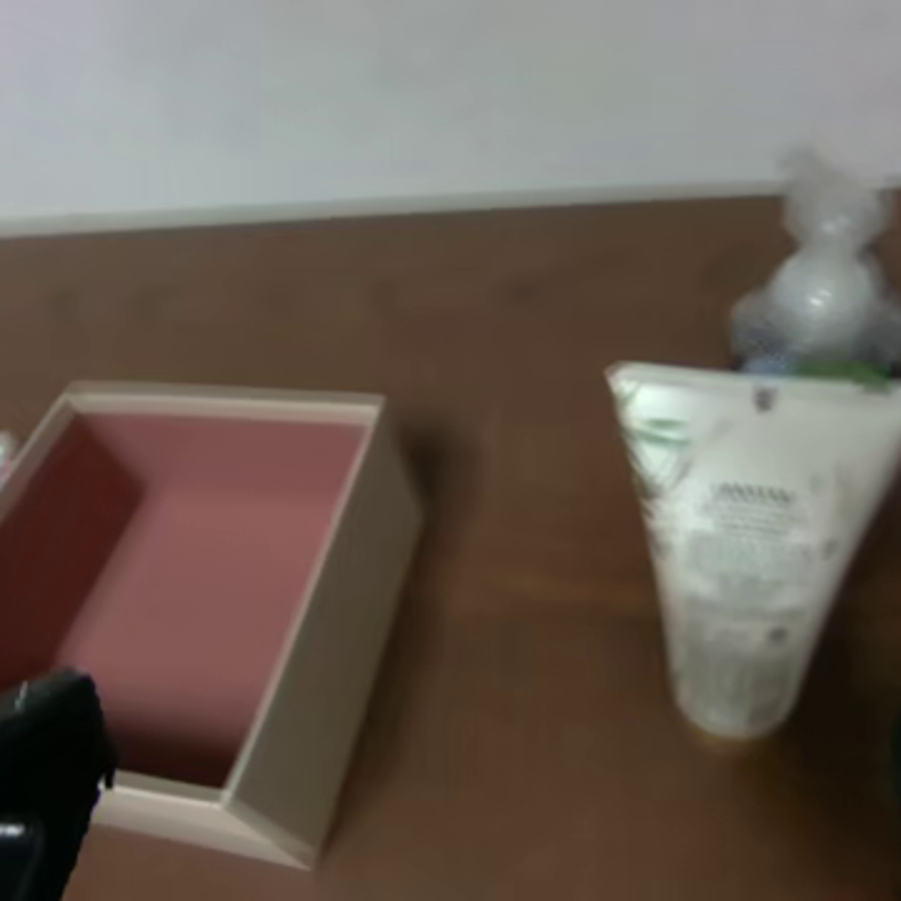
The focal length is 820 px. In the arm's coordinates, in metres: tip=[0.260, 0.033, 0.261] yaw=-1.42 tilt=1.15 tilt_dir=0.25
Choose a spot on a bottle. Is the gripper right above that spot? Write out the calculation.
Bottle: pixel (822, 324)
Spot straight below the gripper: below the image
Gap right in the image: about 0.108 m
Gap up in the image: about 0.227 m
Image right, in the arm's axes = (cos(yaw), sin(yaw)) = (cos(-1.42), sin(-1.42)) = (0.150, -0.989)
Image up, in the arm's axes = (-sin(yaw), cos(yaw)) = (0.989, 0.150)
Move = gap right * image right + gap up * image up = 0.108 * (0.150, -0.989) + 0.227 * (0.989, 0.150) = (0.241, -0.073) m
Goal = tip + move = (0.260, 0.033) + (0.241, -0.073) = (0.501, -0.040) m
Distance to move = sqrt(0.241^2 + (-0.073)^2) = 0.252 m
Lined up (within 0.02 m)? 0.252 >= 0.02, so no
